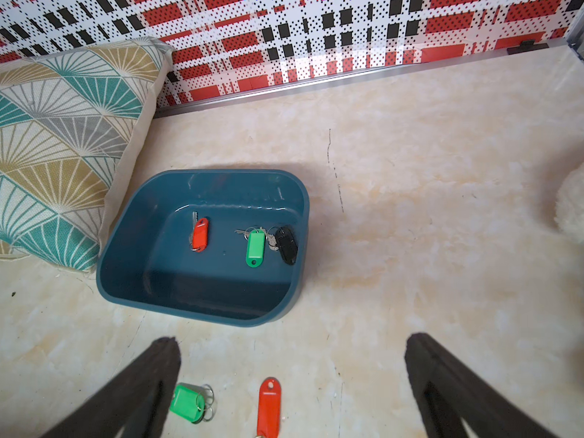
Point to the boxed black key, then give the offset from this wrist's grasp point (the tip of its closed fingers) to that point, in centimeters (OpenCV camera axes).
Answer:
[285,245], offset (-0.7, -1.8, 21.8)

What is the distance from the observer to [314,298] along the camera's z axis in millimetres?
284

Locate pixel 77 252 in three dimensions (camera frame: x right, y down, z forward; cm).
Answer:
(-24.7, 3.6, 28.1)

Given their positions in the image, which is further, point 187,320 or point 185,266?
point 185,266

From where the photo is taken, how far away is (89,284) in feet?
1.181

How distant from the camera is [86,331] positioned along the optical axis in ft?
1.071

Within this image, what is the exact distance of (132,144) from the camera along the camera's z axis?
0.390m

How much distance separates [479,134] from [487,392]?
0.368 meters

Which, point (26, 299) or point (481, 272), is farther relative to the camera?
point (26, 299)

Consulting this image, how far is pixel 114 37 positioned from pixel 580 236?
0.727m

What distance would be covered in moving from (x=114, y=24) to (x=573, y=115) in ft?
2.390

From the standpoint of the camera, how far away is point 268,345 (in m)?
0.273

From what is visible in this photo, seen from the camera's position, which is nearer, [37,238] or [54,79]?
[37,238]

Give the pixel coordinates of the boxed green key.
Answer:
(254, 248)

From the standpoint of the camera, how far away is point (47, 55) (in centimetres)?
38.8

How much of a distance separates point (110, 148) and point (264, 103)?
26.3cm

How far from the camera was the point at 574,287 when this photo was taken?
0.782ft

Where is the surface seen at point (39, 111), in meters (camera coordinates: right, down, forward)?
(-0.340, -0.135, 0.325)

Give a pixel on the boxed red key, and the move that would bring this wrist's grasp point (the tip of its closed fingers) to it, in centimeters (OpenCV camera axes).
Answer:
(200, 234), offset (-12.9, -2.9, 25.1)

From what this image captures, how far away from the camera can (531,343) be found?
227mm
